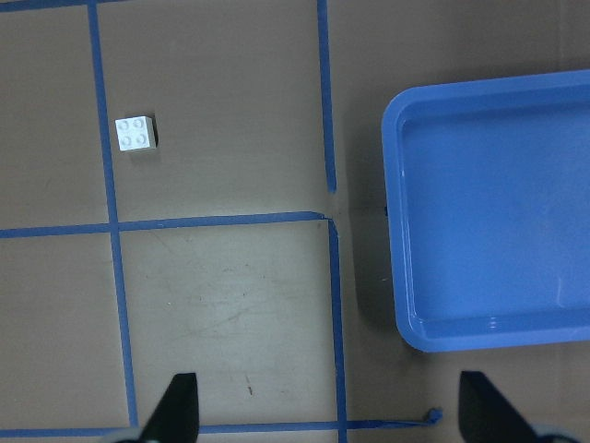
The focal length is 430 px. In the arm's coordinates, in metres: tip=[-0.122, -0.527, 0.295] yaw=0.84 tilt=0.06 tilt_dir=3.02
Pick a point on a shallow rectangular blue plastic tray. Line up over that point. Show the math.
Shallow rectangular blue plastic tray: at (489, 156)
Going straight down, the gripper lands at: (321, 258)
Error right in the image ≈ 0.176 m
Error up in the image ≈ 0.105 m
Image right, in the arm's axes = (cos(yaw), sin(yaw)) = (cos(0.84), sin(0.84)) = (0.667, 0.745)
Image up, in the arm's axes = (-sin(yaw), cos(yaw)) = (-0.745, 0.667)
Move = error right * image right + error up * image up = 0.176 * (0.667, 0.745) + 0.105 * (-0.745, 0.667) = (0.039, 0.201) m
New position = tip + move = (-0.122, -0.527) + (0.039, 0.201) = (-0.083, -0.326) m
Length of the move = sqrt(0.039^2 + 0.201^2) = 0.205 m
Lined up before the move (within 0.02 m)? 0.205 >= 0.02, so no
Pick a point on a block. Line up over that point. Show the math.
Block: at (135, 129)
Going straight down, the gripper lands at: (321, 258)
Error right in the image ≈ -0.190 m
Error up in the image ≈ 0.140 m
Image right, in the arm's axes = (cos(yaw), sin(yaw)) = (cos(0.84), sin(0.84)) = (0.667, 0.745)
Image up, in the arm's axes = (-sin(yaw), cos(yaw)) = (-0.745, 0.667)
Move = error right * image right + error up * image up = -0.190 * (0.667, 0.745) + 0.140 * (-0.745, 0.667) = (-0.231, -0.048) m
New position = tip + move = (-0.122, -0.527) + (-0.231, -0.048) = (-0.353, -0.575) m
Length of the move = sqrt((-0.231)^2 + (-0.048)^2) = 0.236 m
Lined up before the move (within 0.02 m)? 0.236 >= 0.02, so no
